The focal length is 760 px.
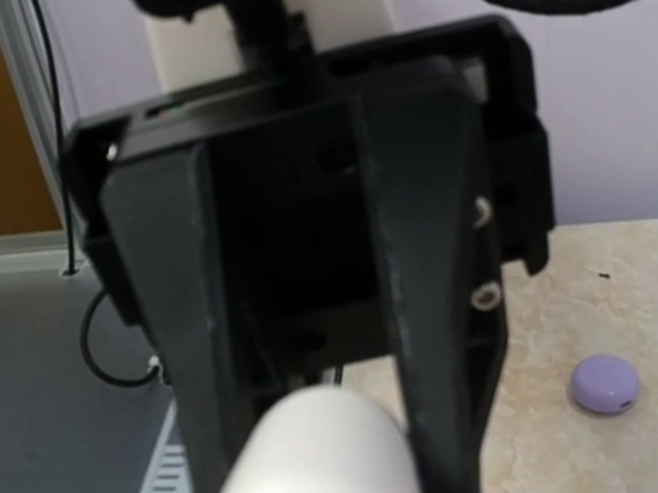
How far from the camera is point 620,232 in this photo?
0.696 meters

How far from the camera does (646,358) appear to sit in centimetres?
54.9

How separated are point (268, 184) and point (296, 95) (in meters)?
0.018

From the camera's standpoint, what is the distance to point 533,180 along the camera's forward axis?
0.512 feet

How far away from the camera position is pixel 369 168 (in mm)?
126

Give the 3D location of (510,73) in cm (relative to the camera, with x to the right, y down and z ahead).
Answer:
(3.7, -3.5, 14.9)

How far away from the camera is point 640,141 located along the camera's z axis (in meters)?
0.719

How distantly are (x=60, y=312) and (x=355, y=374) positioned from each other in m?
0.317

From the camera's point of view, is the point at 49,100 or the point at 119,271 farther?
the point at 49,100

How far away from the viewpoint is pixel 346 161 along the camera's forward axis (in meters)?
0.141

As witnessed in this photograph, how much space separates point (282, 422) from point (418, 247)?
0.036m

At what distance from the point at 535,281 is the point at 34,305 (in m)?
0.488

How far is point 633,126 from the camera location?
0.711 metres

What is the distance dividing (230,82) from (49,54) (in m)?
0.595

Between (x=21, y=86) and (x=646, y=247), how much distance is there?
2.040 feet

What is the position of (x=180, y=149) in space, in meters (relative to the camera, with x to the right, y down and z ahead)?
(-0.027, -0.018, 0.138)

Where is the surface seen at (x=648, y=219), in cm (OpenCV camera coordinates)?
(32.6, -2.9, 74.0)

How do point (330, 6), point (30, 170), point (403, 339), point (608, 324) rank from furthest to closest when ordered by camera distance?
1. point (30, 170)
2. point (608, 324)
3. point (330, 6)
4. point (403, 339)

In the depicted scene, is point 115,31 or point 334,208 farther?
point 115,31

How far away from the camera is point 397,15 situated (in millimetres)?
678

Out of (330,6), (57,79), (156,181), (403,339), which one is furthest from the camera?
(57,79)

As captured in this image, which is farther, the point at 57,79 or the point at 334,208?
the point at 57,79

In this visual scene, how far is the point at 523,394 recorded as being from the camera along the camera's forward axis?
0.539m
